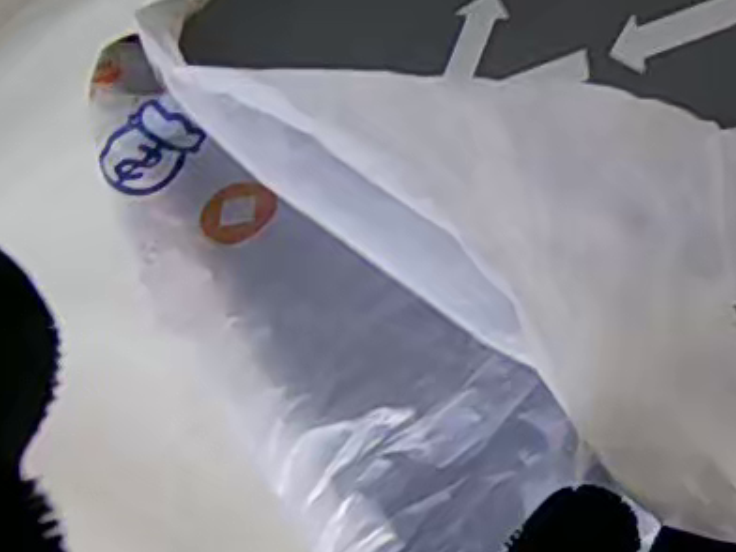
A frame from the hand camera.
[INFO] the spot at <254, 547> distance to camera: 23.0 in
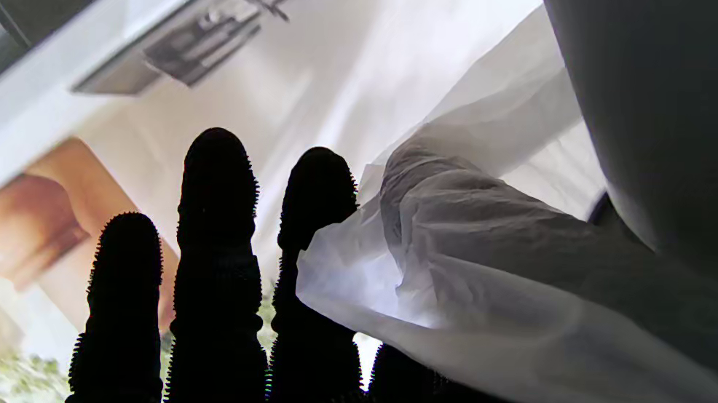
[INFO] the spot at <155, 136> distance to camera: 9.4 in
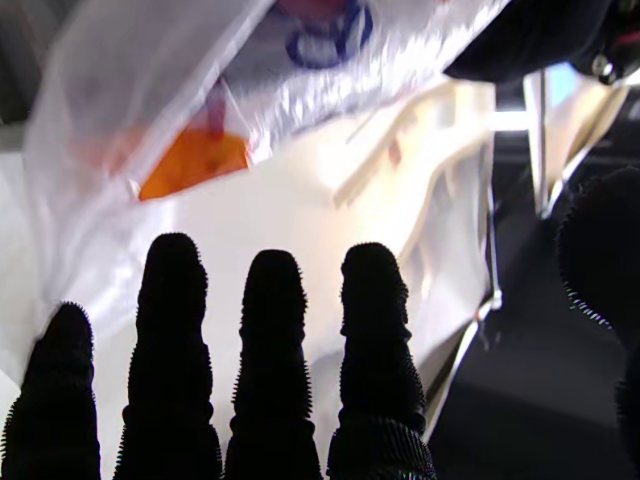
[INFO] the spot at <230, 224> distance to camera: 18.7 in
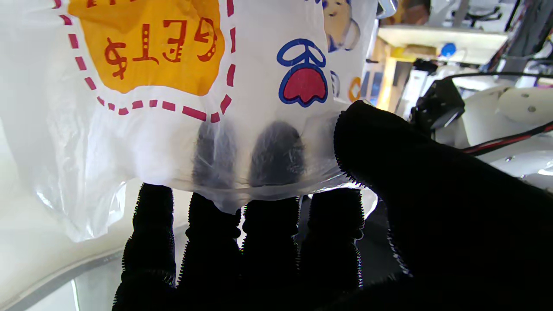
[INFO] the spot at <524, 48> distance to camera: 62.7 in
